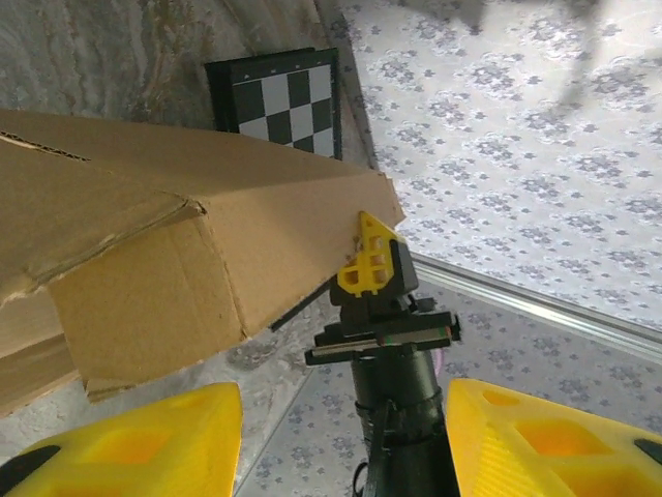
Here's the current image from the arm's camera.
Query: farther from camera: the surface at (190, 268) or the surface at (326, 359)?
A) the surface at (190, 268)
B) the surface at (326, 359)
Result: B
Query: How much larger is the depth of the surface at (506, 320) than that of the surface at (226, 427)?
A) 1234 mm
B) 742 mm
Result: B
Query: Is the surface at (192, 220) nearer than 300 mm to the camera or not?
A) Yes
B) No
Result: A
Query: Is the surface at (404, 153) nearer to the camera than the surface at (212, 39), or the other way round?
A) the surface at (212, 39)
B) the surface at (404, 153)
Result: A
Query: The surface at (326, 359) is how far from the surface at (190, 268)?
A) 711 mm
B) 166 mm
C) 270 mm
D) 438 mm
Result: B
